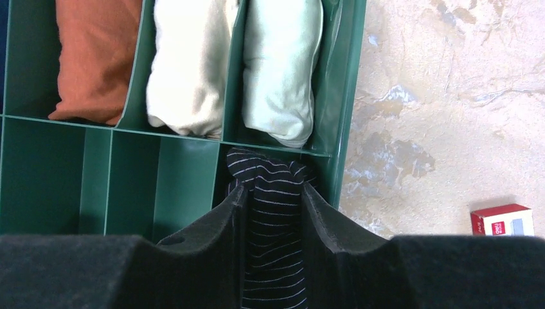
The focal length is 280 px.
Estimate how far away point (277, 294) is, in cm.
13.4
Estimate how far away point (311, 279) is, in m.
0.094
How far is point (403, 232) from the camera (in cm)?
22.5
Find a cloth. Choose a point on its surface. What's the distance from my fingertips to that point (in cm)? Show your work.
Where the fingertips would meet: at (274, 187), depth: about 15.0 cm
Cloth: at (285, 22), depth: about 17.0 cm
Forward = object depth - fingertip depth = 17.0 - 15.0 = 2.0 cm
Right of the fingertips: about 0.6 cm
Down from the fingertips: about -9.9 cm
Distance = sqrt(forward^2 + right^2 + down^2) = sqrt(2.0^2 + 0.6^2 + (-9.9)^2) = 10.1 cm
